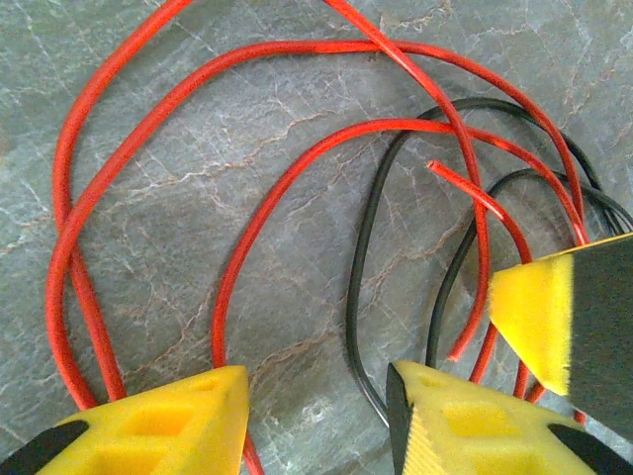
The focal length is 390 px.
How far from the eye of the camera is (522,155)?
0.135 m

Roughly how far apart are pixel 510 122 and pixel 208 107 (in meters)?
0.111

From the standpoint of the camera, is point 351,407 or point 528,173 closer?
point 351,407

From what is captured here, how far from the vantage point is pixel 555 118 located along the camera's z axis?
0.507 feet

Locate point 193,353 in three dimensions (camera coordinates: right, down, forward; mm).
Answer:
(-30, 29, 98)

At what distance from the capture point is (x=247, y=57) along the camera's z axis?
0.103 metres

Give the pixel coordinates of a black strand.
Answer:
(358,258)

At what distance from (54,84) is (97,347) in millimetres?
60

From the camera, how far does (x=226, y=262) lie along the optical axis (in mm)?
102

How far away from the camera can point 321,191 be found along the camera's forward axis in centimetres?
11.3

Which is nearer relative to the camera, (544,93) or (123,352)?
(123,352)

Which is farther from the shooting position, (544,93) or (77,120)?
(544,93)

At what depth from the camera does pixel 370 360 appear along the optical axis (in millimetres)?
119

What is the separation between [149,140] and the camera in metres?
0.095

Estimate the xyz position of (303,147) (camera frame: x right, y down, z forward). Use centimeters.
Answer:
(-0.2, -2.6, 11.1)

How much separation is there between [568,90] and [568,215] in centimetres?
5.3

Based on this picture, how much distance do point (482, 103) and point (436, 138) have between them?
0.078 feet

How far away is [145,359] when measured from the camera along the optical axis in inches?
3.69
